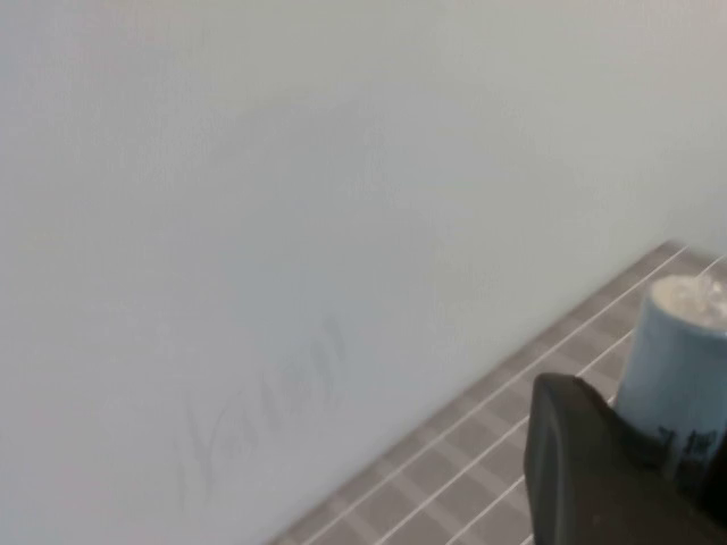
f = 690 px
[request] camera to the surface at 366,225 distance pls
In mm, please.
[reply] 490 millimeters
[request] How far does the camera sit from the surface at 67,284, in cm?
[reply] 37.2 centimeters
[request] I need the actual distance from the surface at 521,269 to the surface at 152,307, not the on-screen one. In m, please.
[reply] 0.348 meters
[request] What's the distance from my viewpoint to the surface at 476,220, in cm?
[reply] 56.2 centimeters
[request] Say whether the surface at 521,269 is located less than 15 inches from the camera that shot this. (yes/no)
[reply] No
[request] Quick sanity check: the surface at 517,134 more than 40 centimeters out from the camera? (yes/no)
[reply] Yes
